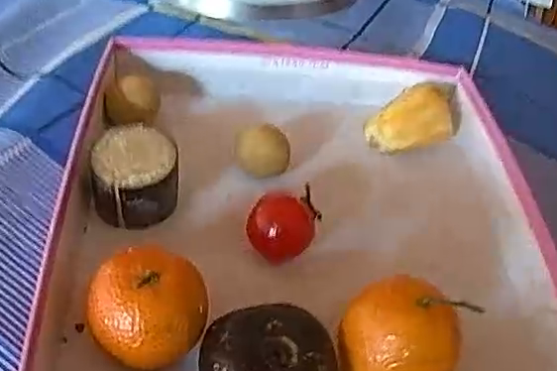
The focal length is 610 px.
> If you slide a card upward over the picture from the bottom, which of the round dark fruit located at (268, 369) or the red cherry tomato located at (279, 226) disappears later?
the red cherry tomato
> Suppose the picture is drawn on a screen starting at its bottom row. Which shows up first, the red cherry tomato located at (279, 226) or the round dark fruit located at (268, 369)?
the round dark fruit
